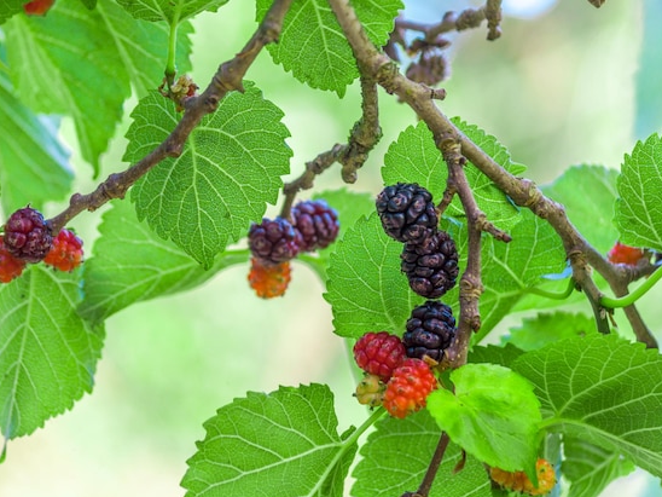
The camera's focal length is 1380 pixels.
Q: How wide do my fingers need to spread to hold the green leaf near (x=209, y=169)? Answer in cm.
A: 4.6
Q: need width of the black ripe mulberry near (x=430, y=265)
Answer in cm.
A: 1.4
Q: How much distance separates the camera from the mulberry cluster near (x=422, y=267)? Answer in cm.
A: 35.5
